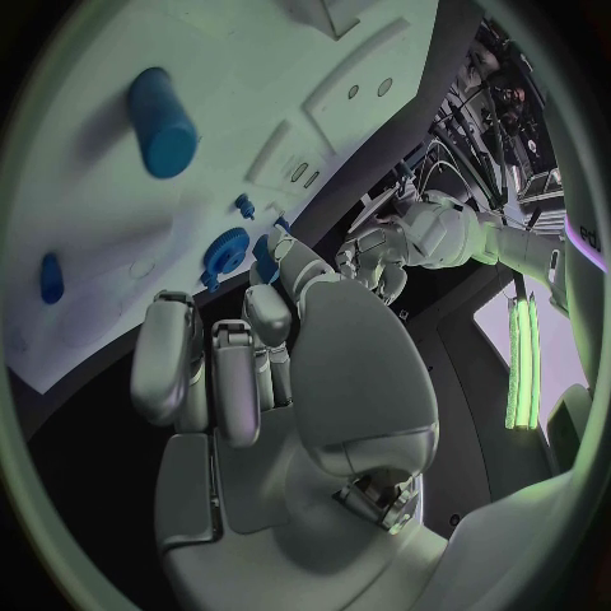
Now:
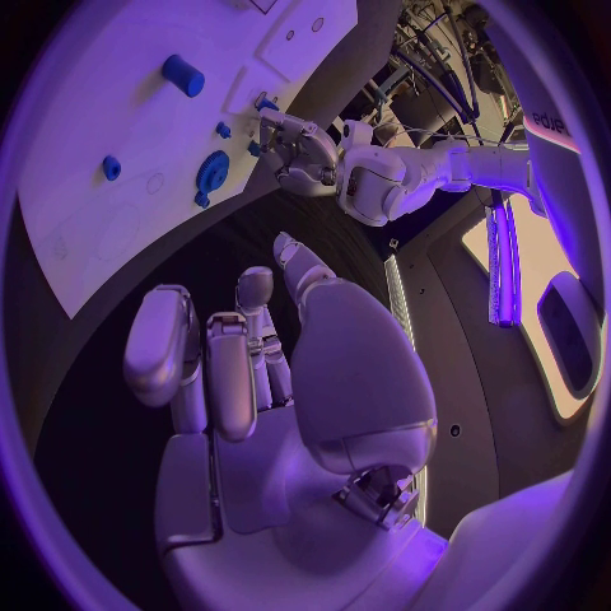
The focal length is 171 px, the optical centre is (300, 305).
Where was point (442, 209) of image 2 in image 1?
[456, 281]
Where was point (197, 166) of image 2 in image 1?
[207, 243]
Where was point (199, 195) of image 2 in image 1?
[206, 275]
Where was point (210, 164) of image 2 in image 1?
[225, 244]
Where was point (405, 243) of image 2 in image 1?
[415, 315]
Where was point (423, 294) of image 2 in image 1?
[430, 371]
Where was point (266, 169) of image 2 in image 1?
hidden
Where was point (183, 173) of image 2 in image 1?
[186, 253]
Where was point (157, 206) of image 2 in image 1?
[148, 290]
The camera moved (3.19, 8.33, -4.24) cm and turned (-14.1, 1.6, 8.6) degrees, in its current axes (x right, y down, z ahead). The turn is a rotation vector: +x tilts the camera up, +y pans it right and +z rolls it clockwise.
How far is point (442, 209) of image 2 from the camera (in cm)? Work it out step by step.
In image 1: (456, 281)
Lens distortion: too large to triangulate
Depth by eye ≈ 195.7 cm
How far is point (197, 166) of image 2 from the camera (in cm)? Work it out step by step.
In image 1: (207, 243)
Lens distortion: too large to triangulate
Depth by eye ≈ 18.5 cm
